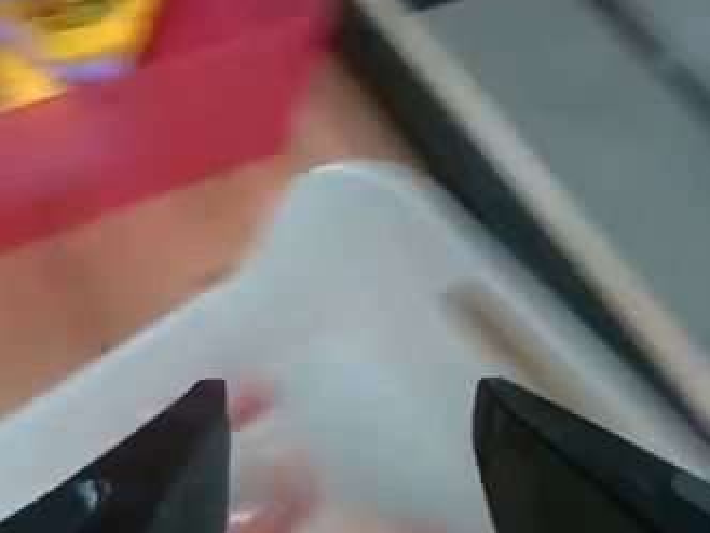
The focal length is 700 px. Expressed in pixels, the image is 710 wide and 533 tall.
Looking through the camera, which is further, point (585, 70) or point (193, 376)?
point (585, 70)

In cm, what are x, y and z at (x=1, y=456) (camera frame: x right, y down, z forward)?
(-8.7, 4.6, 16.4)

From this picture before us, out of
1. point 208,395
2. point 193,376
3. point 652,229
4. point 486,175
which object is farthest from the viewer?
point 652,229

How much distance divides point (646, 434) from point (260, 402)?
109 millimetres

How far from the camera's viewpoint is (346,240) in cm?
18.7

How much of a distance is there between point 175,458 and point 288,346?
5.70 inches

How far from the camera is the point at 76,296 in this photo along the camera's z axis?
9.46 inches

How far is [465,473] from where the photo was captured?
213 mm

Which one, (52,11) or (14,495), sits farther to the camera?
(52,11)

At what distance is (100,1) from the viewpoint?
294 millimetres

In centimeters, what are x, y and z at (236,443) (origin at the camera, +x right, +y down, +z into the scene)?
(-3.6, 5.3, 20.5)

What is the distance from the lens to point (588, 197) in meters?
1.378

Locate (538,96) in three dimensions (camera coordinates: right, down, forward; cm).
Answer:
(37.8, -35.4, 151.0)

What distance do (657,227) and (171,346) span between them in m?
1.330

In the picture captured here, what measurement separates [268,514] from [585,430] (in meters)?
0.128

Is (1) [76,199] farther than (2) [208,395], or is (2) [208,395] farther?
(1) [76,199]

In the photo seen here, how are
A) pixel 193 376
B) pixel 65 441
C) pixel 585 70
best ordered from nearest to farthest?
1. pixel 65 441
2. pixel 193 376
3. pixel 585 70

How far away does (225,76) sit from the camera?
0.225 meters

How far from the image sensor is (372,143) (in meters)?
0.288

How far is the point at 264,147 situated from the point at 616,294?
0.137m

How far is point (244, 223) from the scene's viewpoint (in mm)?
263

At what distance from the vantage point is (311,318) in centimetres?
21.4

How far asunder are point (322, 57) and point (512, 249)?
0.405ft
